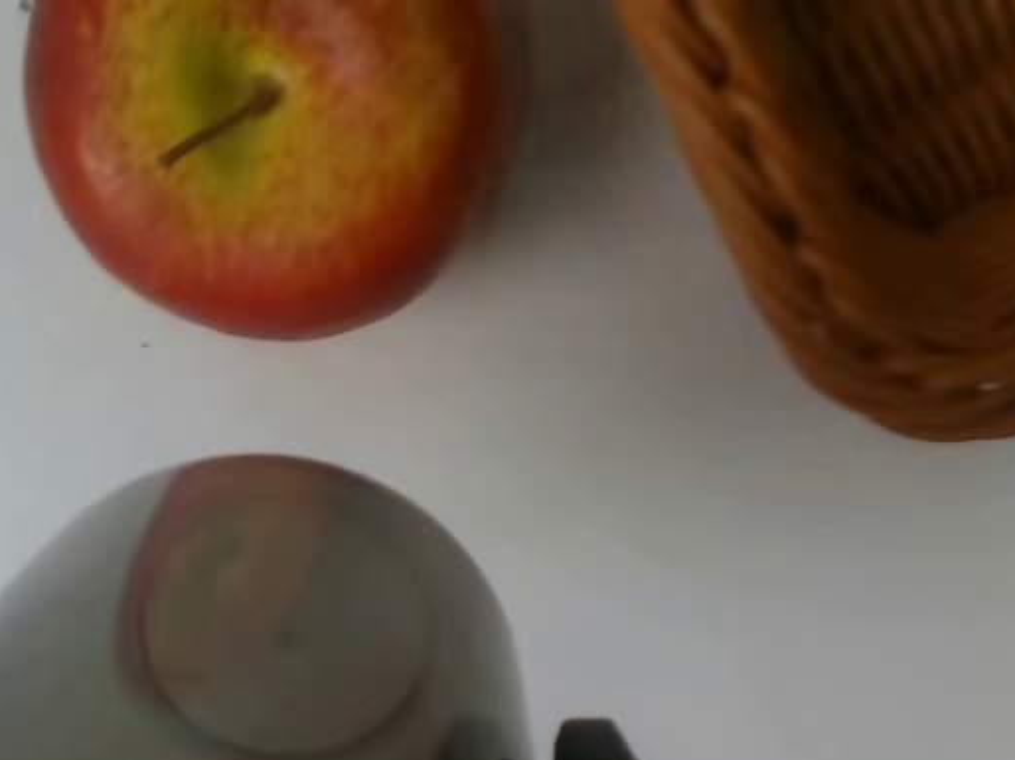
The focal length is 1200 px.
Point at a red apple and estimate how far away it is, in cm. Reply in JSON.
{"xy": [261, 149], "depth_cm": 18.7}
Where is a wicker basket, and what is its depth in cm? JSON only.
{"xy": [885, 220], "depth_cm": 24.1}
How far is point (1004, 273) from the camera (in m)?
0.221
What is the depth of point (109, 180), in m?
0.182
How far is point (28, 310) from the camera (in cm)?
26.3
